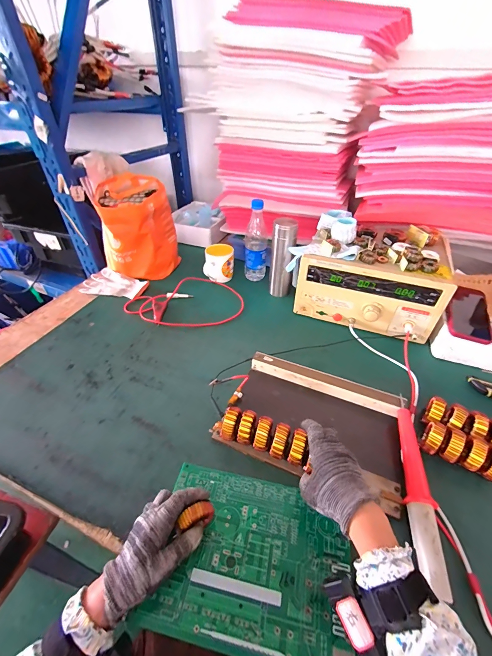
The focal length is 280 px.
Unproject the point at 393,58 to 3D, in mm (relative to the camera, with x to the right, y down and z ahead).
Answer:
(408, -748, 785)

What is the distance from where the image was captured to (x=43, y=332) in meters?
0.683

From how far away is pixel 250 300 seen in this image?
0.803 metres

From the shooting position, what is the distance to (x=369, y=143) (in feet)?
2.268

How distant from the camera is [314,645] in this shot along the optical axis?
12.19 inches

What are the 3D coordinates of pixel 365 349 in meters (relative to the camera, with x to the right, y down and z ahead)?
(0.276, 0.048, 0.654)

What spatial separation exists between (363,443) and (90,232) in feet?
3.092

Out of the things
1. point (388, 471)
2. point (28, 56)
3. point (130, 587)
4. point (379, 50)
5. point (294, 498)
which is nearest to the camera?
point (130, 587)

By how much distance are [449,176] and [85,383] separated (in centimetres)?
94.7

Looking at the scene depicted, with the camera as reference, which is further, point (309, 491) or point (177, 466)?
point (177, 466)

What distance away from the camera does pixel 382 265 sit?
2.044 feet

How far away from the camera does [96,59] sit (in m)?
0.841

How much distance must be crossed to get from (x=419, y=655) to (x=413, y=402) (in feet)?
1.255

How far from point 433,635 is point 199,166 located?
1409mm

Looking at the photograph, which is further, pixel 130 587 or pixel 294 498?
pixel 294 498

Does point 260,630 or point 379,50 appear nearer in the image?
point 260,630

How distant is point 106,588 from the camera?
0.982 ft

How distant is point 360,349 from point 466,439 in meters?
0.258

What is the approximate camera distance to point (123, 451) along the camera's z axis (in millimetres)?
471

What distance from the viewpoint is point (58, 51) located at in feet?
2.292

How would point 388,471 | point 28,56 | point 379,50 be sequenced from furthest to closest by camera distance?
point 379,50 > point 28,56 > point 388,471

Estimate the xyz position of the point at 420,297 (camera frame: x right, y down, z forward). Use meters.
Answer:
(0.370, -0.065, 0.601)

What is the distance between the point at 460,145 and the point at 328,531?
80.3 cm
